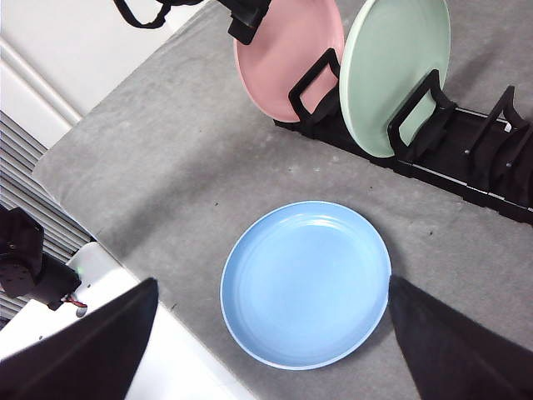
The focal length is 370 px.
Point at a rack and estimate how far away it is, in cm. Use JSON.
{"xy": [472, 154], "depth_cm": 38.9}
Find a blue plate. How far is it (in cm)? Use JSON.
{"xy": [304, 285], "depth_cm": 43.6}
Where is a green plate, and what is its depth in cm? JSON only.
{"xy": [398, 37], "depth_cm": 42.9}
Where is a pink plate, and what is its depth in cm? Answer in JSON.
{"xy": [298, 29], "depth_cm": 55.4}
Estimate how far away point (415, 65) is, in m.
0.469
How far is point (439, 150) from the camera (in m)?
0.472
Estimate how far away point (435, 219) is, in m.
0.433
